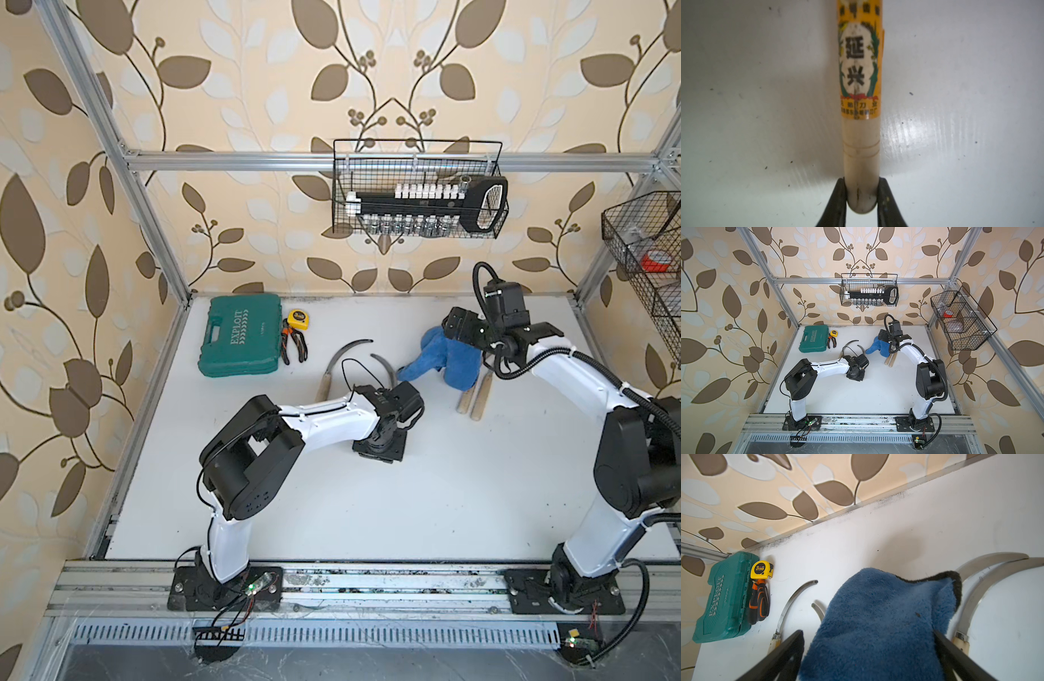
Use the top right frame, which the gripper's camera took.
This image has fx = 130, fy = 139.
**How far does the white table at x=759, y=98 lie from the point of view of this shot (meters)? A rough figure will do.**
It's 0.08 m away.

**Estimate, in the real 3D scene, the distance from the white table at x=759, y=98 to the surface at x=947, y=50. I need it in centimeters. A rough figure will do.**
~12 cm

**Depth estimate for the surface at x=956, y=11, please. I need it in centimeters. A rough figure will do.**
7 cm from the camera.

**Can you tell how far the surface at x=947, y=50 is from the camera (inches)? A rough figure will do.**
Roughly 3 in.

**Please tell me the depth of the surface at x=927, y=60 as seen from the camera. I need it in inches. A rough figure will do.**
3 in from the camera.

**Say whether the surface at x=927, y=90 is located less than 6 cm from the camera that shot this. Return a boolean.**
false

